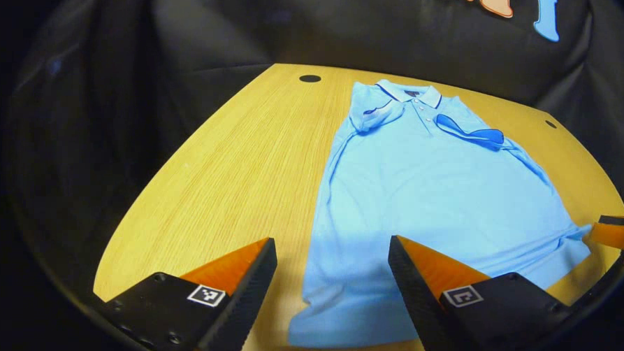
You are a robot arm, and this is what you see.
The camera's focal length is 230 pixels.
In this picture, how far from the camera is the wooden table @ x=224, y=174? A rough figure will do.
The camera is 25 cm from the wooden table @ x=224, y=174.

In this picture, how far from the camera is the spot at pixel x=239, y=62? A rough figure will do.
The camera is 54 cm from the spot at pixel x=239, y=62.

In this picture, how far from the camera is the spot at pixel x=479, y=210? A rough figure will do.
The camera is 22 cm from the spot at pixel x=479, y=210.

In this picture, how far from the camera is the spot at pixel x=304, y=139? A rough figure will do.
The camera is 31 cm from the spot at pixel x=304, y=139.

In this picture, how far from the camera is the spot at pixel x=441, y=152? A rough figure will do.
The camera is 29 cm from the spot at pixel x=441, y=152.

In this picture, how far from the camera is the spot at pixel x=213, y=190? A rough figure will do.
The camera is 23 cm from the spot at pixel x=213, y=190.

